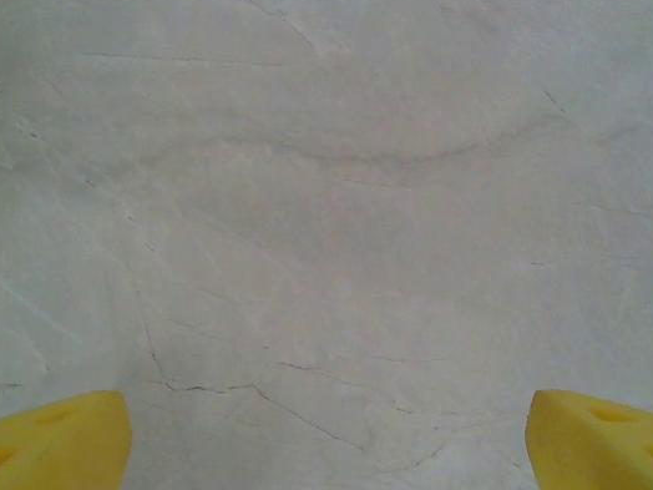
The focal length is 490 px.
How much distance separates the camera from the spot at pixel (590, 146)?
Maybe 31.3 cm.
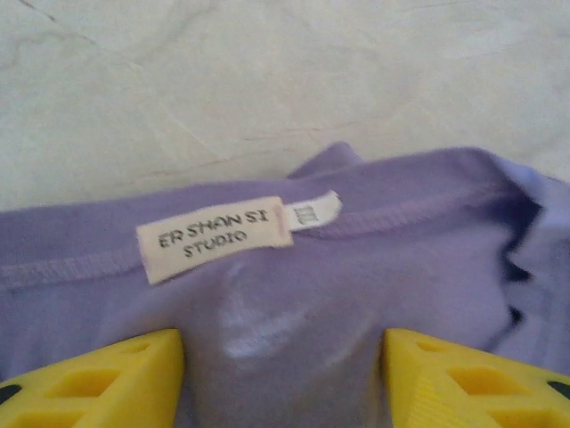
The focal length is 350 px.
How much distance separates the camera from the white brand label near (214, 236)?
Maybe 9.9 cm.
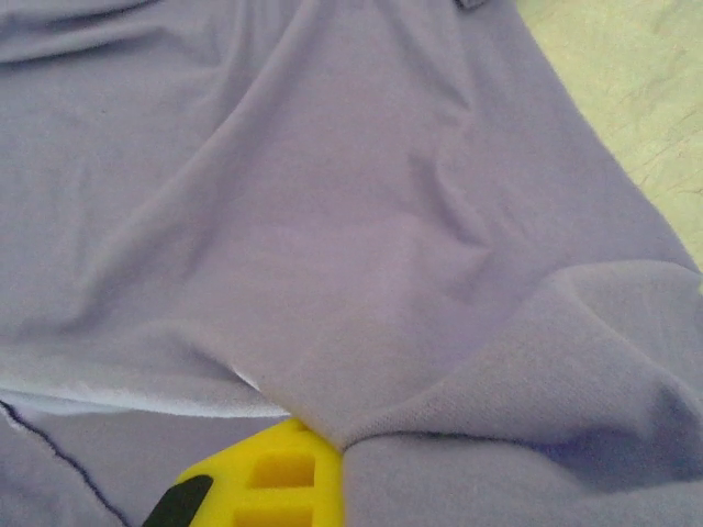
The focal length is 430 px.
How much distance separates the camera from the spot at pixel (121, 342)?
Maybe 22.4 cm.
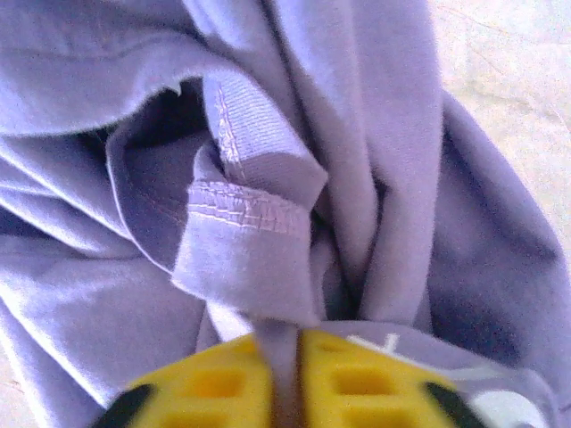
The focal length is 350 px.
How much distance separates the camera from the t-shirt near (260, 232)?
Maybe 7.2 cm.
